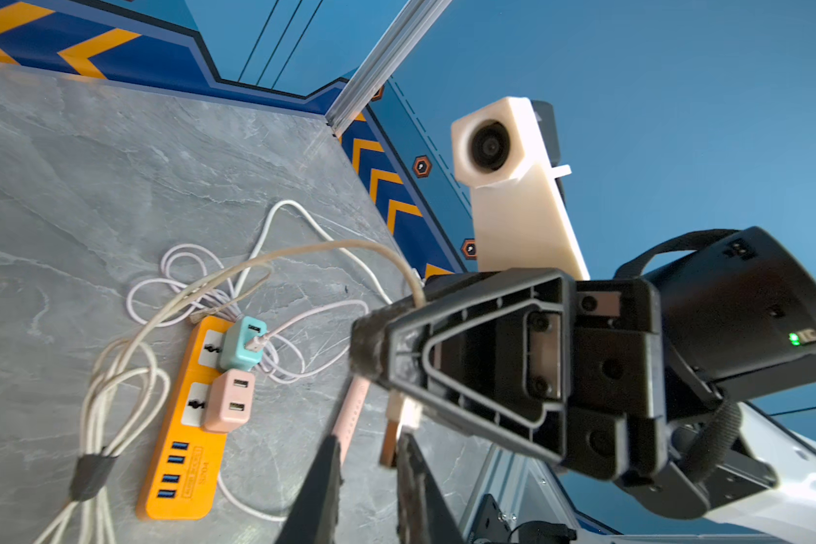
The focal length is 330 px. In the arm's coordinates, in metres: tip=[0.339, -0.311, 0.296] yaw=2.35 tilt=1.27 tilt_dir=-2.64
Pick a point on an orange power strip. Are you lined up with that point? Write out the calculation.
Orange power strip: at (177, 496)
Where the gripper would land if lowered vertically: (143, 517)
Gap right in the image ≈ 0.018 m
Gap up in the image ≈ 0.014 m
Image right, in the arm's axes = (cos(yaw), sin(yaw)) = (cos(2.35), sin(2.35)) = (-0.703, 0.711)
Image up, in the arm's axes = (-sin(yaw), cos(yaw)) = (-0.711, -0.703)
Move = gap right × image right + gap up × image up = 0.018 × (-0.703, 0.711) + 0.014 × (-0.711, -0.703) = (-0.023, 0.003) m
New position = tip + move = (0.339, -0.311) + (-0.023, 0.003) = (0.316, -0.308) m
Length of the move = √((-0.023)² + 0.003²) = 0.023 m
Lined up (within 0.02 m)? 0.023 ≥ 0.02, so no
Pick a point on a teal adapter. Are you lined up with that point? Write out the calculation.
Teal adapter: at (235, 358)
Where the gripper would land if lowered vertically: (143, 517)
Gap right in the image ≈ 0.021 m
Gap up in the image ≈ 0.106 m
Image right, in the arm's axes = (cos(yaw), sin(yaw)) = (cos(2.35), sin(2.35)) = (-0.703, 0.711)
Image up, in the arm's axes = (-sin(yaw), cos(yaw)) = (-0.711, -0.703)
Move = gap right × image right + gap up × image up = 0.021 × (-0.703, 0.711) + 0.106 × (-0.711, -0.703) = (-0.090, -0.060) m
New position = tip + move = (0.339, -0.311) + (-0.090, -0.060) = (0.249, -0.371) m
Length of the move = √((-0.090)² + (-0.060)²) = 0.108 m
Lined up (within 0.02 m)? 0.108 ≥ 0.02, so no
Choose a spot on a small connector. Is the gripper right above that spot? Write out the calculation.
Small connector: at (229, 395)
Where the gripper would land if lowered vertically: (143, 517)
Gap right in the image ≈ 0.022 m
Gap up in the image ≈ 0.075 m
Image right, in the arm's axes = (cos(yaw), sin(yaw)) = (cos(2.35), sin(2.35)) = (-0.703, 0.711)
Image up, in the arm's axes = (-sin(yaw), cos(yaw)) = (-0.711, -0.703)
Move = gap right × image right + gap up × image up = 0.022 × (-0.703, 0.711) + 0.075 × (-0.711, -0.703) = (-0.069, -0.037) m
New position = tip + move = (0.339, -0.311) + (-0.069, -0.037) = (0.270, -0.348) m
Length of the move = √((-0.069)² + (-0.037)²) = 0.078 m
Lined up (within 0.02 m)? 0.078 ≥ 0.02, so no
